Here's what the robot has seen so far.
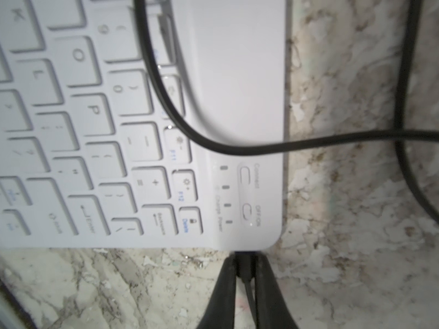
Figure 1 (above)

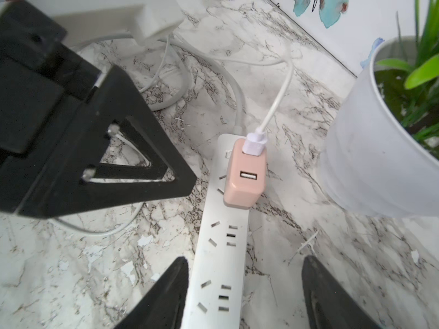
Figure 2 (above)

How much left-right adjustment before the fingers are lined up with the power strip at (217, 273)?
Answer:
18 millimetres to the left
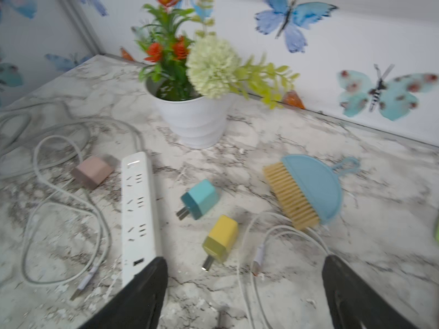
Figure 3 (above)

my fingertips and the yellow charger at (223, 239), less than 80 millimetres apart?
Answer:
No
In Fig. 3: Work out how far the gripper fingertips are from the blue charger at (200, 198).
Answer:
167 millimetres
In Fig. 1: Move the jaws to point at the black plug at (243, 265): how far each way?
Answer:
1 millimetre to the right and 3 millimetres up
